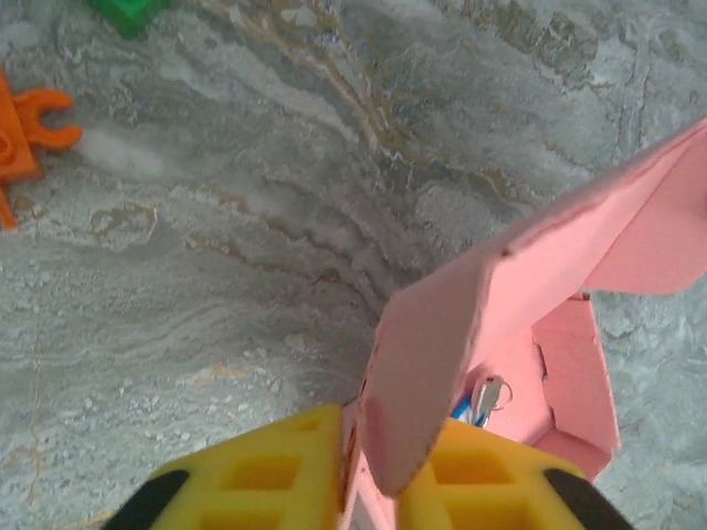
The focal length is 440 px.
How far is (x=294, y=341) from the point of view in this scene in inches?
7.67

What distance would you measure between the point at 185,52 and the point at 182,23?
1.1 cm

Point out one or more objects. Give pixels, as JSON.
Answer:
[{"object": "green block", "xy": [130, 11]}]

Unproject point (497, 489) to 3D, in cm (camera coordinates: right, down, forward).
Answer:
(1.9, 3.0, 5.8)

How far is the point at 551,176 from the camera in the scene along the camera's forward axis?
0.907 feet

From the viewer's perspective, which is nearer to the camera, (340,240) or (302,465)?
(302,465)

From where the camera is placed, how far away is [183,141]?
168 mm

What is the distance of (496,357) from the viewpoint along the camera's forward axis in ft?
0.803

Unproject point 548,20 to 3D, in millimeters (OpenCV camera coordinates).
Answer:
(118, -153, 267)

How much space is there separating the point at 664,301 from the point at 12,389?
42.6 cm

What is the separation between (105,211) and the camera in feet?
0.511

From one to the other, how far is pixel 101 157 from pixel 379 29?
13.8 cm

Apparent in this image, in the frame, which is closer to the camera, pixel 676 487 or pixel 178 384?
pixel 178 384

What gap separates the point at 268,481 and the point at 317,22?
18.8 centimetres

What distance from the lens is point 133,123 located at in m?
0.159

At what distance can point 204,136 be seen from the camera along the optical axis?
17.1 cm

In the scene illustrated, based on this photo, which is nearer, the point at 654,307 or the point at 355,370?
the point at 355,370

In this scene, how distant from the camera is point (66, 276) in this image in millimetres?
151
